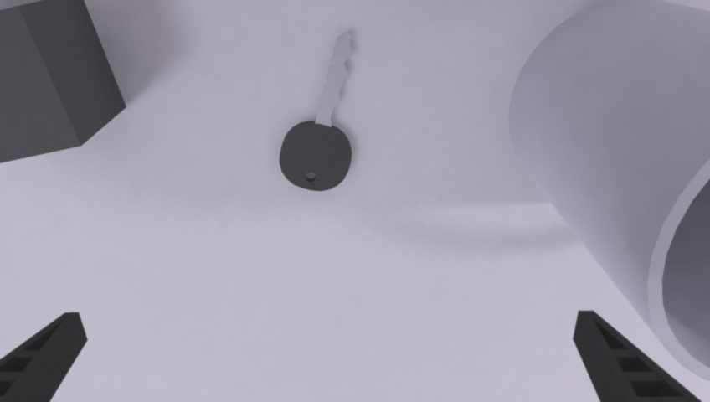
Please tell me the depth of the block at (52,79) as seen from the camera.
0.16 m
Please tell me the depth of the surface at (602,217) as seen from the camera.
0.13 m
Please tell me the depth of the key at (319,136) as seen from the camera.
0.20 m
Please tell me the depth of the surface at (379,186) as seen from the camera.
0.22 m
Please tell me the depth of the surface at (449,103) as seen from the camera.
0.20 m
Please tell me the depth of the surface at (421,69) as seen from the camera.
0.20 m
